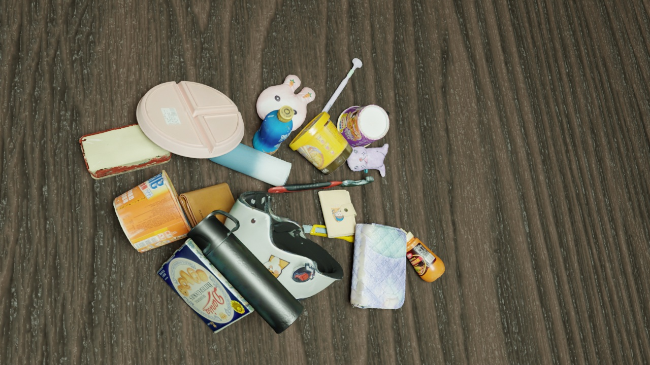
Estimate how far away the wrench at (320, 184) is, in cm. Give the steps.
Edges: (267, 191), (374, 180)
True size parallel to the image plane ≈ 25.3 cm
Size in pixels = √((374 - 267)² + (191 - 180)²) = 108 px
Focal length ≈ 470 px
Distance = focal length × true size / size in pixels = 470 × 25.3 / 108 = 110.1 cm
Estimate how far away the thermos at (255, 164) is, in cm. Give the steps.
Edges: (214, 157), (283, 185)
True size parallel to the image plane ≈ 17.0 cm
Size in pixels = √((283 - 214)² + (185 - 157)²) = 74 px
Distance = focal length × true size / size in pixels = 470 × 17.0 / 74 = 108.0 cm
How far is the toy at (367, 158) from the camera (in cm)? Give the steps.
Edges: (346, 160), (383, 160)
True size parallel to the image plane ≈ 9.2 cm
Size in pixels = 383 - 346 = 37 px
Distance = focal length × true size / size in pixels = 470 × 9.2 / 37 = 116.9 cm
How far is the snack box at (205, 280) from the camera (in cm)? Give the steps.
Edges: (172, 254), (234, 322)
True size parallel to the image plane ≈ 18.4 cm
Size in pixels = √((234 - 172)² + (322 - 254)²) = 92 px
Distance = focal length × true size / size in pixels = 470 × 18.4 / 92 = 94.0 cm
